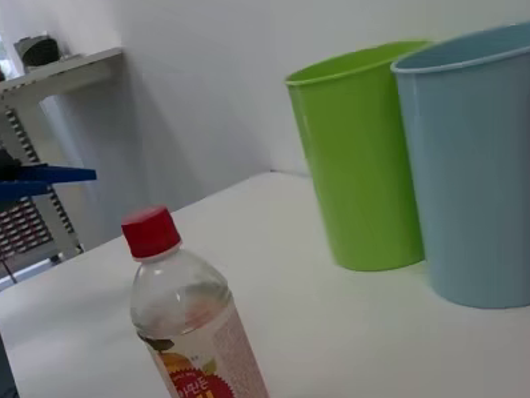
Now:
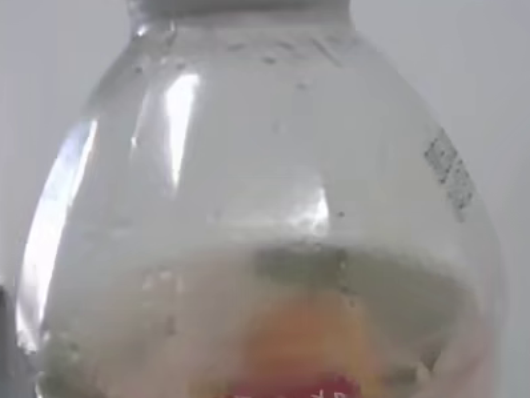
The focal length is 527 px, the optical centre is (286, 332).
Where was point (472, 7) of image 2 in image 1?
out of view
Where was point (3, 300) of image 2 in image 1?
[124, 60]
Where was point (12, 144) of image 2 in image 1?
out of view
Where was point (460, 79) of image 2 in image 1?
out of view
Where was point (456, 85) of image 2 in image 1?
out of view
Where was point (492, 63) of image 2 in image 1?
out of view
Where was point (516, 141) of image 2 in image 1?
out of view
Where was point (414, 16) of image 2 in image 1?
out of view
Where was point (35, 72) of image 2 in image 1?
out of view
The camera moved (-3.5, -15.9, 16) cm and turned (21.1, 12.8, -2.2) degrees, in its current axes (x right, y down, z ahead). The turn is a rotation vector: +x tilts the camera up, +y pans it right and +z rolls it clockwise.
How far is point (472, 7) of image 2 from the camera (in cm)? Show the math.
Same point in image 1: out of view, so can't triangulate
Estimated depth ≈ 42.0 cm
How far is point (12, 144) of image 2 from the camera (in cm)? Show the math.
Same point in image 1: out of view, so can't triangulate
Estimated depth ≈ 108.1 cm
